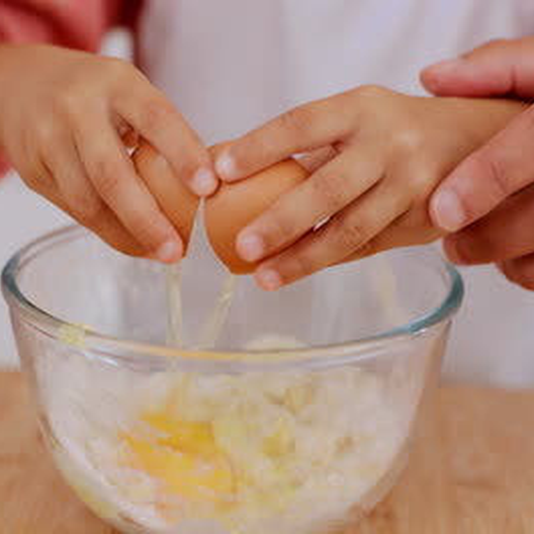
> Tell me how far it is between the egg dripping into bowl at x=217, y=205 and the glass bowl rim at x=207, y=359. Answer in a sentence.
The vector from the egg dripping into bowl at x=217, y=205 to the glass bowl rim at x=207, y=359 has a length of 6.5 centimeters.
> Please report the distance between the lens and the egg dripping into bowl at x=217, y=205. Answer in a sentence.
Looking through the camera, the egg dripping into bowl at x=217, y=205 is about 61.8 centimeters away.
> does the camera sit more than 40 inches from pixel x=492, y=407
Nope
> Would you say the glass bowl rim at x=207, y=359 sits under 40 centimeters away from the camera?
Nope
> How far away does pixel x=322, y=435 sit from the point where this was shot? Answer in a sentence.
From the viewpoint of this photo, pixel x=322, y=435 is 63.0 centimeters away.
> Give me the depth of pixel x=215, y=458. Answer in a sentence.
Pixel x=215, y=458 lies at roughly 61.9 centimeters from the camera.
